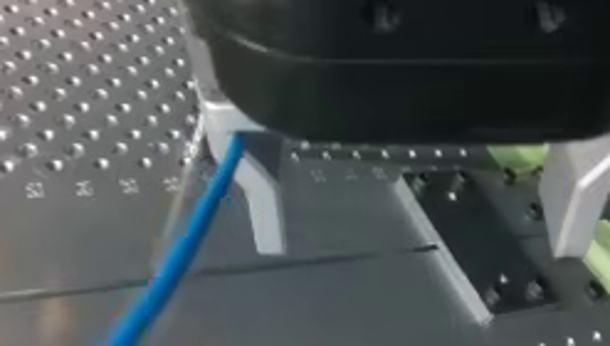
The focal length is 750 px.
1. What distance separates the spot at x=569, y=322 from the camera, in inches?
15.0 inches
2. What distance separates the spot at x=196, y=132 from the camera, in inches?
15.2 inches
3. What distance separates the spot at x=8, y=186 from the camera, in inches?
13.0 inches
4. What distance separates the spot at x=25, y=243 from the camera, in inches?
12.2 inches
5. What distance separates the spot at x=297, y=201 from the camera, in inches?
15.0 inches
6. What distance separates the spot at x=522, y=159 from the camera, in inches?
18.9 inches
